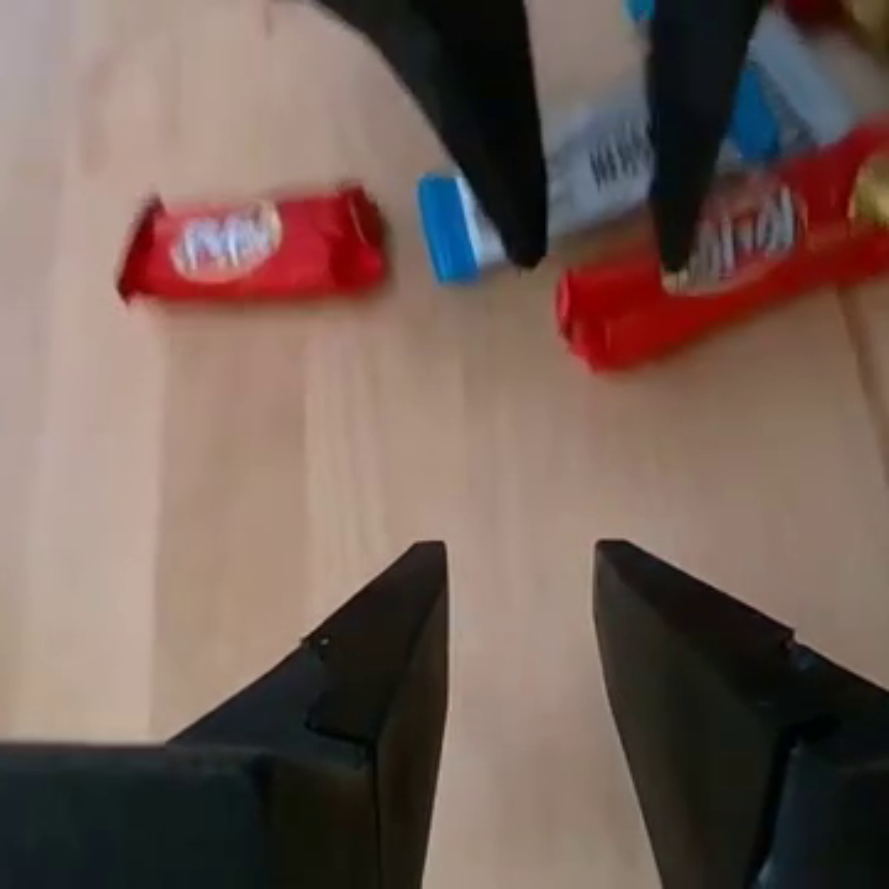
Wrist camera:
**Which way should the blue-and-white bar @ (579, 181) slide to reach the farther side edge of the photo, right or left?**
left

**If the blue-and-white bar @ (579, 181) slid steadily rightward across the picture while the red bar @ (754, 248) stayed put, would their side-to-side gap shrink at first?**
yes

